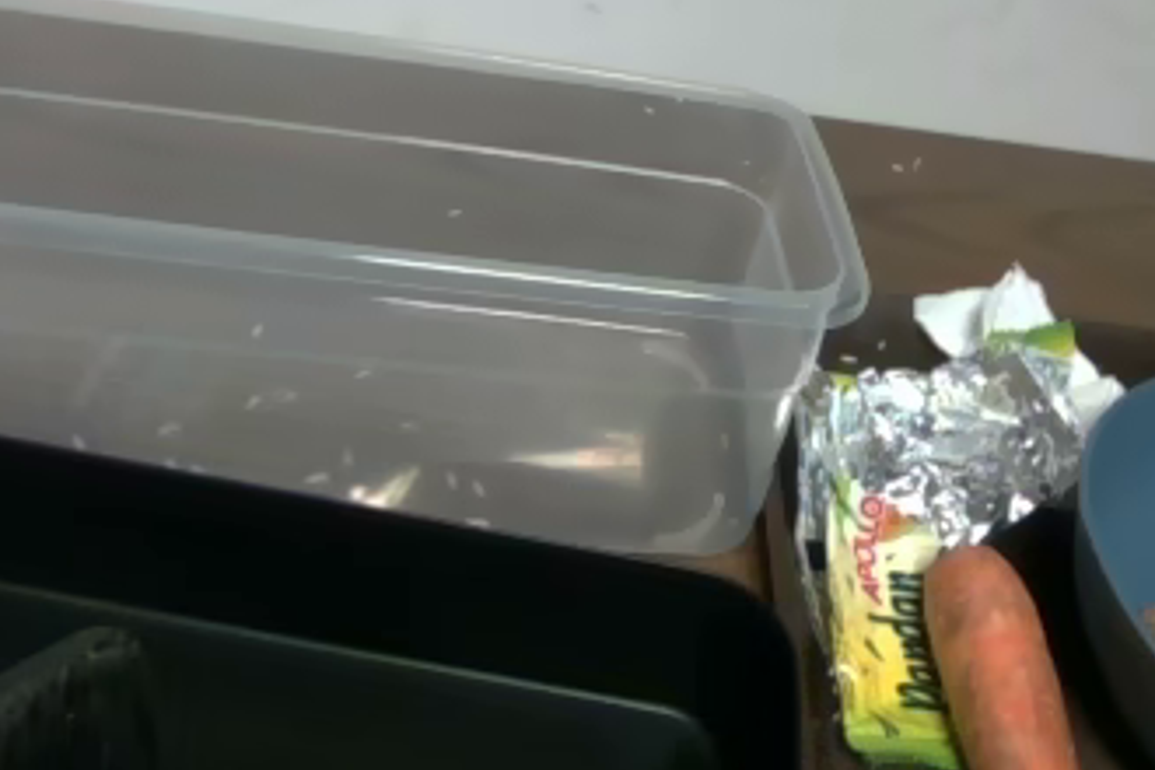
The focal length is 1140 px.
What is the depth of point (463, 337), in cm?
27.9
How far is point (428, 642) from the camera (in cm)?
28.2
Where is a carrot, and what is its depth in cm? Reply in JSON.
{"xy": [988, 642], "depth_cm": 29.2}
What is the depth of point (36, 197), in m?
0.381
